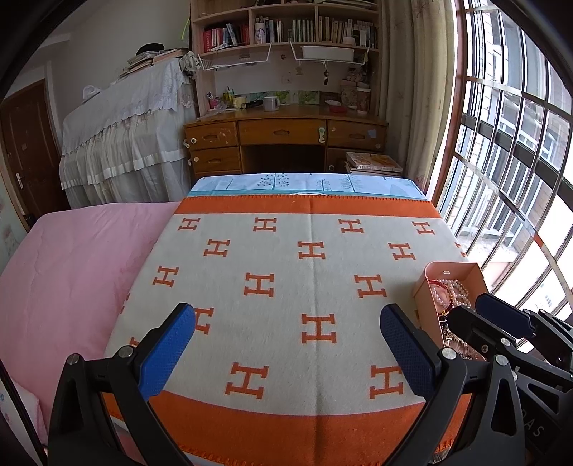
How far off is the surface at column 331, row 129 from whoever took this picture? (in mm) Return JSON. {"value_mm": 1064}
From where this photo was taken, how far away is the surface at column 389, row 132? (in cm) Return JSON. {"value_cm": 103.4}
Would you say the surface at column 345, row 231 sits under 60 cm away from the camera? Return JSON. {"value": true}
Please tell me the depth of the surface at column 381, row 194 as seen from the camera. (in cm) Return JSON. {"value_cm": 53.0}
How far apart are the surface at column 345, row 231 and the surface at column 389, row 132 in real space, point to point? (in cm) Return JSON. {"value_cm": 97.6}
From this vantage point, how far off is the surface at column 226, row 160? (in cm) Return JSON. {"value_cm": 124.6}
